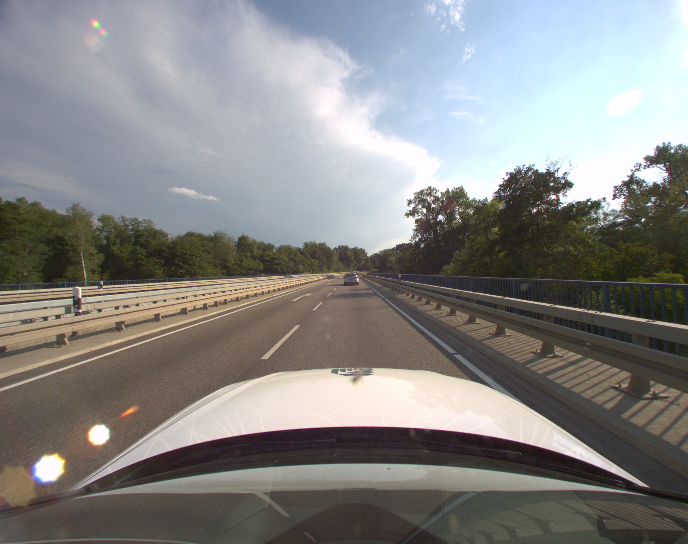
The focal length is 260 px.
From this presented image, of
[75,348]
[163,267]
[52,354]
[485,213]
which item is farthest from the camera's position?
[163,267]

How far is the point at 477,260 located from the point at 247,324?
101 ft

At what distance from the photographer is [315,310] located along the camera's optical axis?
10.3m

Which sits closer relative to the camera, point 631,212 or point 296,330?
point 296,330

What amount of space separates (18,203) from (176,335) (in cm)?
6618

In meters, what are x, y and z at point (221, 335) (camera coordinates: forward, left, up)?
(6.41, 3.18, -1.59)

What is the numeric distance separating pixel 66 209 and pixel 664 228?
327ft

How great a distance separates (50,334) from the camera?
5.01 m

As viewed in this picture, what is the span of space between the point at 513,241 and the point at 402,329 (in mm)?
26700

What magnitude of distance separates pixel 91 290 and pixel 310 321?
17570 millimetres

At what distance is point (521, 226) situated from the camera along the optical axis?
81.0ft

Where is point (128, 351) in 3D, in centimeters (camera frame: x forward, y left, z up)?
(515, 442, -160)

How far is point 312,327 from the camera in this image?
23.4ft

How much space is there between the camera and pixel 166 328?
23.9 feet

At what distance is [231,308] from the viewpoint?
11174 mm

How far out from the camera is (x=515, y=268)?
21.5 m

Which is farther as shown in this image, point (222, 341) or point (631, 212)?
point (631, 212)

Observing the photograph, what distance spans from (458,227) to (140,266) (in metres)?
89.8

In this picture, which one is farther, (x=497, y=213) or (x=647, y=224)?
(x=647, y=224)

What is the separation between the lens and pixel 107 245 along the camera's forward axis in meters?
72.3

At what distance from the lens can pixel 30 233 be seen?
46.3 metres

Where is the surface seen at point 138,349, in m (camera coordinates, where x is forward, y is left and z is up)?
(5.31, 4.33, -1.62)

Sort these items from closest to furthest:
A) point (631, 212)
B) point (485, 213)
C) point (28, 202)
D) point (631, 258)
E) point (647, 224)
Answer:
1. point (631, 258)
2. point (485, 213)
3. point (647, 224)
4. point (631, 212)
5. point (28, 202)
